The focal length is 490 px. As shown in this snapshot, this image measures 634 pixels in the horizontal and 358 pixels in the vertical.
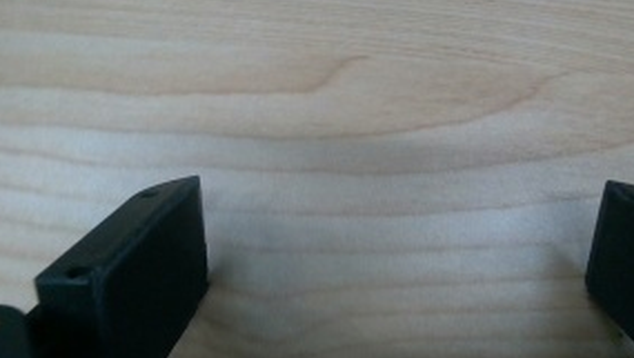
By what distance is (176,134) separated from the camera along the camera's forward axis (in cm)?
12.0

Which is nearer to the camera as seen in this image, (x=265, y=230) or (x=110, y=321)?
(x=110, y=321)

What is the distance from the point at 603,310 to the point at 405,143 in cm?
5.5

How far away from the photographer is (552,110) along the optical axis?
0.117m

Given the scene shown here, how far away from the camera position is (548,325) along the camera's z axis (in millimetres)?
93

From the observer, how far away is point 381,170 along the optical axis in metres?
0.112

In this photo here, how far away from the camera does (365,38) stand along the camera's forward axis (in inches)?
5.18

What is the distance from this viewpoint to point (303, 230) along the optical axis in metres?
0.106

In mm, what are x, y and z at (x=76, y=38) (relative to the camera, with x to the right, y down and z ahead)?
(-66, -39, 138)

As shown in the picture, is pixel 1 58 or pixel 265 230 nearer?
pixel 265 230

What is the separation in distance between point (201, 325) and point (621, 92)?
115mm

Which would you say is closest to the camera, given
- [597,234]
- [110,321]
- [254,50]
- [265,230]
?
[110,321]

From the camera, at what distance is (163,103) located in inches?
4.92

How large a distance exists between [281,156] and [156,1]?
0.066m

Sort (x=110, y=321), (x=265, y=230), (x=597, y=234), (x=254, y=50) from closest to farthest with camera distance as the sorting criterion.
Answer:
(x=110, y=321), (x=597, y=234), (x=265, y=230), (x=254, y=50)

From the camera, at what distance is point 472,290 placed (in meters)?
0.097

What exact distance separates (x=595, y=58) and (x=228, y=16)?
101 mm

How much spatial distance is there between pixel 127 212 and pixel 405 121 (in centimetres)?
6.9

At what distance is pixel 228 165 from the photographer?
115 mm

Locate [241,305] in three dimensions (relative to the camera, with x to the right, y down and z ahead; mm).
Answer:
(-15, 26, 99)

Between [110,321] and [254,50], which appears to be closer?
[110,321]

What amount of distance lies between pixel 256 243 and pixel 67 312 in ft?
0.156

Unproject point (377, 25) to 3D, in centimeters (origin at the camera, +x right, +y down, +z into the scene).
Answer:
(1.7, -4.3, 13.4)
